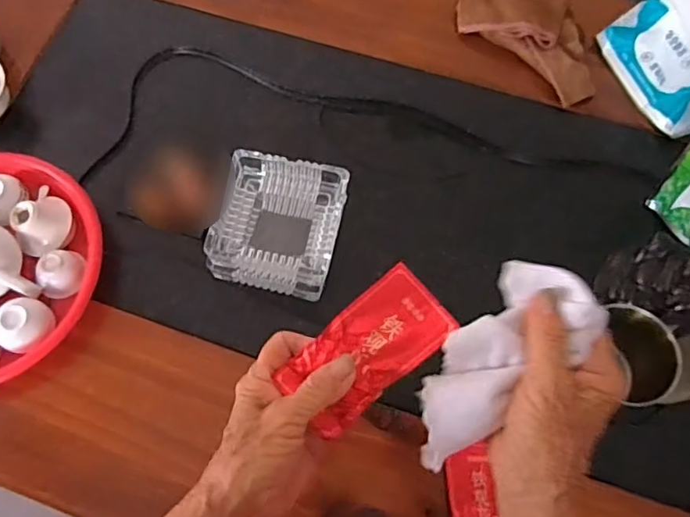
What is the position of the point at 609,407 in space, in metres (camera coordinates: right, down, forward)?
(0.147, 0.083, 0.338)

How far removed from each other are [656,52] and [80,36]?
0.690 metres

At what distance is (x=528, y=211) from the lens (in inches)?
26.26

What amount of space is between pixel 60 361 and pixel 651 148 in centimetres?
69.3

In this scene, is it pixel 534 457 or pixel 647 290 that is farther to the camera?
pixel 647 290

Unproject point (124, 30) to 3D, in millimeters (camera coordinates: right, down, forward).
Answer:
(-276, -287, 711)

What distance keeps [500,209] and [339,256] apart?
19.1 centimetres

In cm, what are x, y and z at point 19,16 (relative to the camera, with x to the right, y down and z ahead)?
(-41.6, -31.1, 71.5)

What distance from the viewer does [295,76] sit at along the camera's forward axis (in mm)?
708

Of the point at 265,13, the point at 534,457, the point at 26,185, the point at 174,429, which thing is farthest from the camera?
the point at 265,13

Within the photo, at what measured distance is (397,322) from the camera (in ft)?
1.244

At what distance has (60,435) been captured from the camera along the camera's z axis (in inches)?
21.16

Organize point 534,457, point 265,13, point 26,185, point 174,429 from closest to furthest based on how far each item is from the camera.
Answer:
point 534,457, point 174,429, point 26,185, point 265,13

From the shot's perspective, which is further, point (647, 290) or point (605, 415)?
point (647, 290)

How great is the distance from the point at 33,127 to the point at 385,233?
43.6 centimetres

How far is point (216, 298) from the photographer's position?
0.597 metres

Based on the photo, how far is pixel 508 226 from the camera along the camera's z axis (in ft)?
2.152

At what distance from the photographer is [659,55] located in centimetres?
69.3

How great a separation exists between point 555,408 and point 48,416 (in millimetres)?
465

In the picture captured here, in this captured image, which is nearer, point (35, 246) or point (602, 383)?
point (602, 383)

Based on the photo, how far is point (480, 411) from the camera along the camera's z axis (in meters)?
0.347

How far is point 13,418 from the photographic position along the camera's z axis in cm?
54.7

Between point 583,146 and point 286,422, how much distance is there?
0.533 m
